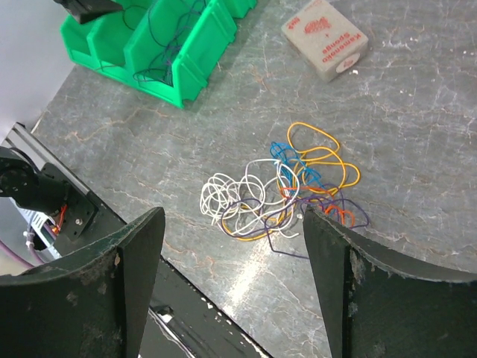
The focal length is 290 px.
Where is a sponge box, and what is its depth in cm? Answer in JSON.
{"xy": [332, 44], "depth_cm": 37.4}
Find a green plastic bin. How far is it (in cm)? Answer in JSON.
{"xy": [156, 22], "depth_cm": 46.9}
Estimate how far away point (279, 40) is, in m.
0.445
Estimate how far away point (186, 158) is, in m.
0.452
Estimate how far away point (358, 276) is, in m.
0.085
